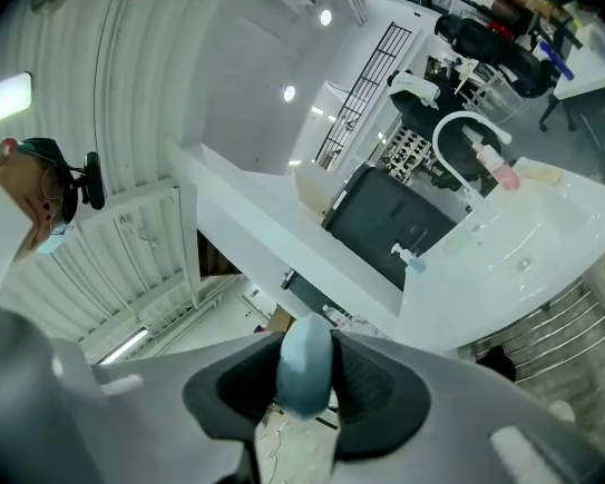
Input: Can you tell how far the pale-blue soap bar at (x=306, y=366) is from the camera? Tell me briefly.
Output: I'd say 80 mm.
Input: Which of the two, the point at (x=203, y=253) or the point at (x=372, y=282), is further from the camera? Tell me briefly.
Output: Looks like the point at (x=203, y=253).
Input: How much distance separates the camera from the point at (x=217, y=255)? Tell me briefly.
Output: 2805 mm or so.
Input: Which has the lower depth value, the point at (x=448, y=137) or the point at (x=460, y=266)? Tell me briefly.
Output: The point at (x=460, y=266) is closer.
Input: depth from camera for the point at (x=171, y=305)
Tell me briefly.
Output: Close to 2687 mm.
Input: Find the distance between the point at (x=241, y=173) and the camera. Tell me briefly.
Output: Roughly 1149 mm.
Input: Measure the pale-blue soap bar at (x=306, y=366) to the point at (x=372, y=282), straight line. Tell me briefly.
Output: I get 914 mm.
